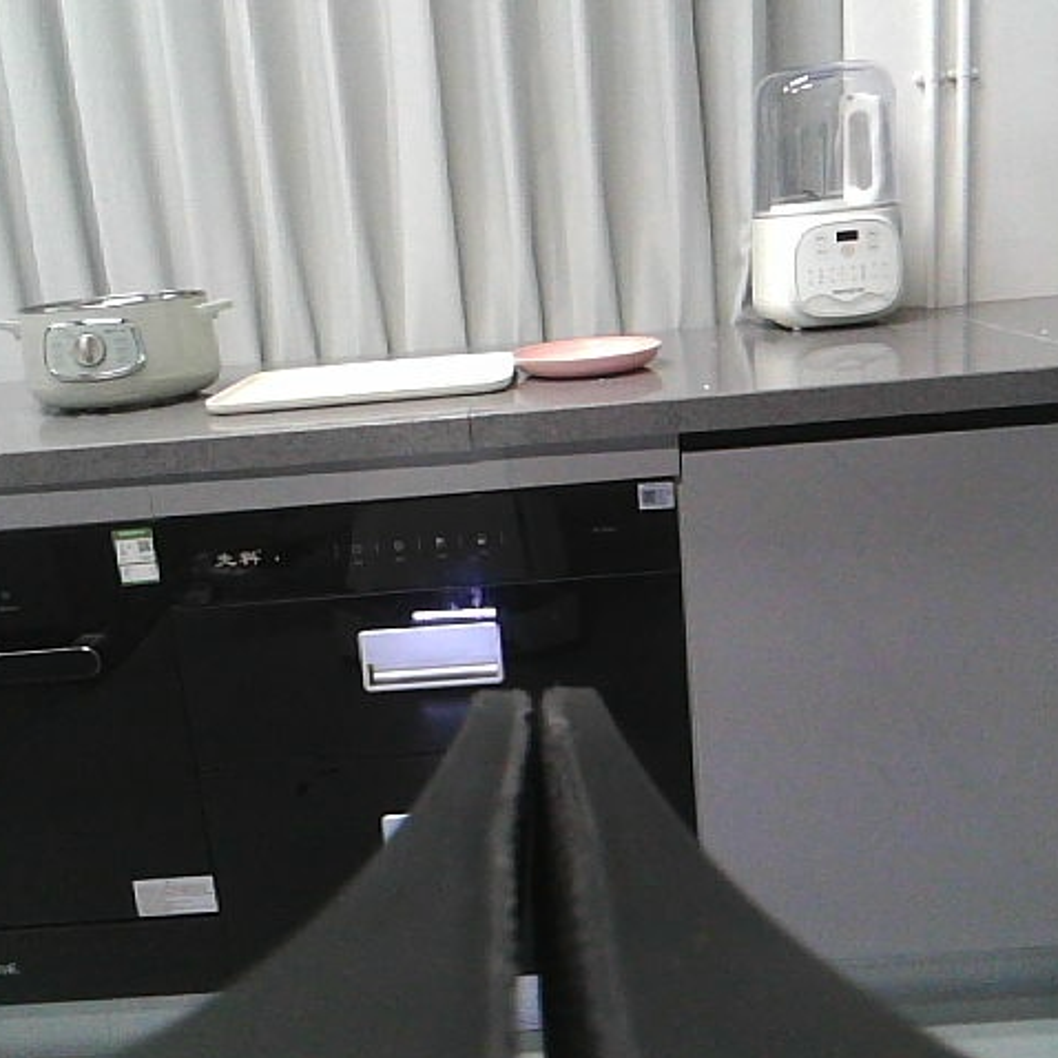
[INFO] dist the pink plate located at (598, 355) to the white blender appliance located at (826, 242) (cm): 37
[INFO] the white blender appliance physical width (cm): 21
[INFO] real length of the white blender appliance (cm): 36
